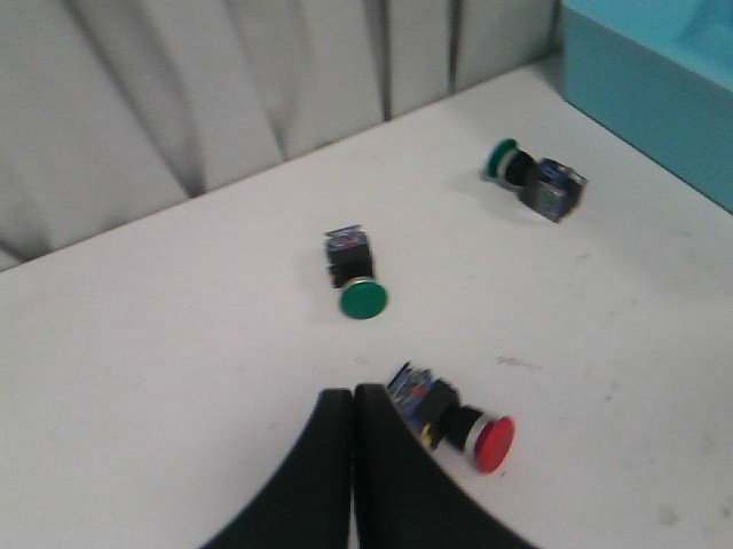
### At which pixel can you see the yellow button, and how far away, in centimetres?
can't see any yellow button

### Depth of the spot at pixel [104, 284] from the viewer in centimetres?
47.5

